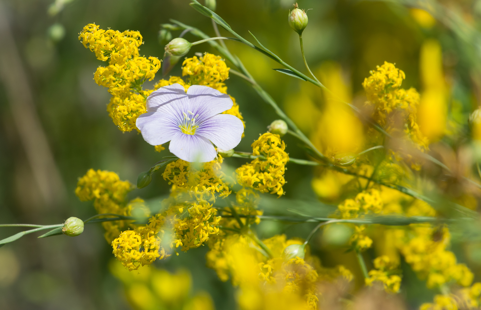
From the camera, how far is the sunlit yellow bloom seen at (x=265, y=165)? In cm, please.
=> Around 12.7 cm.
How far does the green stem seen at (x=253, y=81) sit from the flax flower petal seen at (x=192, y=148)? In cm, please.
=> Around 3.6 cm.
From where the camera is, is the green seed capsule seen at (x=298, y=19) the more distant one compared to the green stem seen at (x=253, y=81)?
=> No.
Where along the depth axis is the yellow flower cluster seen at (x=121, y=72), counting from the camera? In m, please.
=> Around 0.124 m.
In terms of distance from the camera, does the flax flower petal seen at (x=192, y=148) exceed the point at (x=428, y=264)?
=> No.
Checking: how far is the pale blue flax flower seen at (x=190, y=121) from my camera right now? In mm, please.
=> Around 135 mm.
